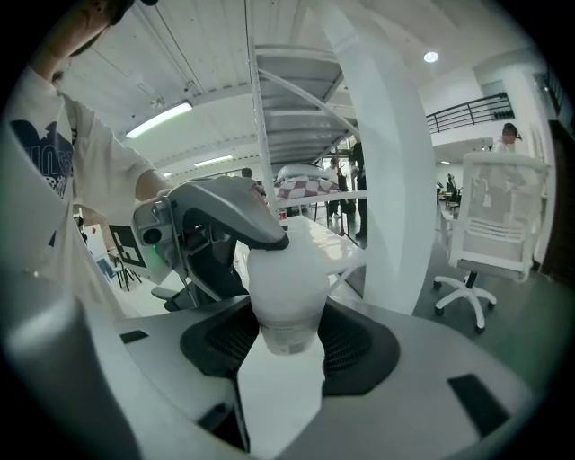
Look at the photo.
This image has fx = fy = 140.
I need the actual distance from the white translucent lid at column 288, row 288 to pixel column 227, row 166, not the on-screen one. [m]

4.74 m

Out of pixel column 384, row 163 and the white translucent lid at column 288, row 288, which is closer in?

The nearer one is the white translucent lid at column 288, row 288.

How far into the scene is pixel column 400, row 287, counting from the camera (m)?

Its depth is about 0.46 m.

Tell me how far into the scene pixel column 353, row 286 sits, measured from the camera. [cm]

Approximately 115 cm.

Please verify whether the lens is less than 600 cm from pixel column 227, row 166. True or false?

true

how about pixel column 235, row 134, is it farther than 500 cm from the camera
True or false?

false

